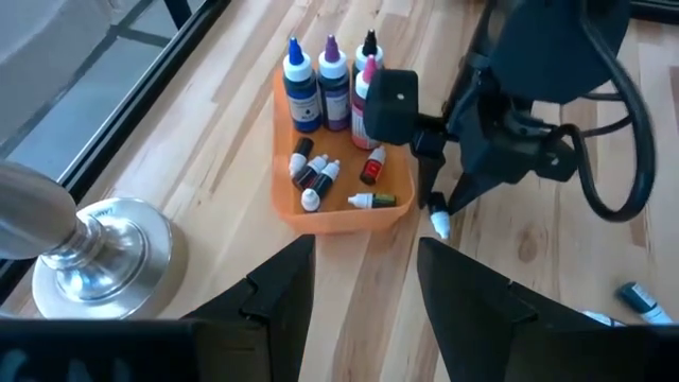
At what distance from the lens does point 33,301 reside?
1.083ft

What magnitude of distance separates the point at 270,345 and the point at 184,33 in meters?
0.540

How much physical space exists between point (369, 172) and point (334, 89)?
93 mm

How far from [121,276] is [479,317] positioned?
32.9 centimetres

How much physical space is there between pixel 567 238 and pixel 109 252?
441 millimetres

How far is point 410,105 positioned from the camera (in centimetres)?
29.1

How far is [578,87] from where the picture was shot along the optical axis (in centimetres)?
19.6

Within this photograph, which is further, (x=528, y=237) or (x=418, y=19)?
(x=418, y=19)

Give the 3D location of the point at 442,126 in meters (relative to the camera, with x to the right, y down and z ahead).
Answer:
(0.091, -0.061, 0.308)

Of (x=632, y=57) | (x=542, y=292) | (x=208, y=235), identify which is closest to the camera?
(x=542, y=292)

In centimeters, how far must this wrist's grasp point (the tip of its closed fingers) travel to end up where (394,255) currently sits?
24.5

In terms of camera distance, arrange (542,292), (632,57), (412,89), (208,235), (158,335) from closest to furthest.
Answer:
(158,335)
(412,89)
(542,292)
(208,235)
(632,57)

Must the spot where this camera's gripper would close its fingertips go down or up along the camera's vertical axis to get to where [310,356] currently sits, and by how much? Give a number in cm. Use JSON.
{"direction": "down", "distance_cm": 12.5}

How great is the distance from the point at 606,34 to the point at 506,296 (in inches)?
7.62

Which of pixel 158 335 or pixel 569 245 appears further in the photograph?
pixel 569 245

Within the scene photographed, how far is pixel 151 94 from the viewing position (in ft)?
1.456

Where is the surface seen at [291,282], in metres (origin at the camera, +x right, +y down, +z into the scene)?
(-0.011, 0.018, 0.071)

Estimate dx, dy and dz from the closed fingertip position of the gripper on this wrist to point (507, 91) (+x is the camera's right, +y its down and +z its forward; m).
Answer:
(0.091, -0.082, 0.098)

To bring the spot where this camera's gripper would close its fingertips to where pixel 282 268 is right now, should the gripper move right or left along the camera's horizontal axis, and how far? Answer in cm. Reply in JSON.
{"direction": "left", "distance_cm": 2.4}

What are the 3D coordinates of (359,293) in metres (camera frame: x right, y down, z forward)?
(0.017, 0.095, 0.330)

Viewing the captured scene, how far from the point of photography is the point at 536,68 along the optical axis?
0.195m

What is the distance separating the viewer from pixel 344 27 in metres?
0.511

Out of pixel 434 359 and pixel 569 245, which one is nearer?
pixel 434 359

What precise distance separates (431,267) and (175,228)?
0.323 metres

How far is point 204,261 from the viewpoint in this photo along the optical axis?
0.348 meters

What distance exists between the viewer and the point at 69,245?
0.873ft

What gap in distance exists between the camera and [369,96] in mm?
303
